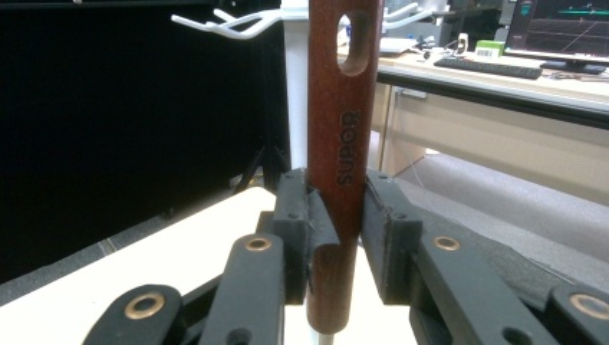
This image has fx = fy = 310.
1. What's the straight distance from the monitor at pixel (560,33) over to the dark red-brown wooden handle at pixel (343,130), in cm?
198 cm.
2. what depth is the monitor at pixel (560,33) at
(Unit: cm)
149 cm.
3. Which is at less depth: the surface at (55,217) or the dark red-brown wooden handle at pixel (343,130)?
The dark red-brown wooden handle at pixel (343,130).
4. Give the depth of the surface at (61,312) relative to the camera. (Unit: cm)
47 cm.
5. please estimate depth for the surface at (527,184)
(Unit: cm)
197 cm.
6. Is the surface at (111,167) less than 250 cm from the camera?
Yes.
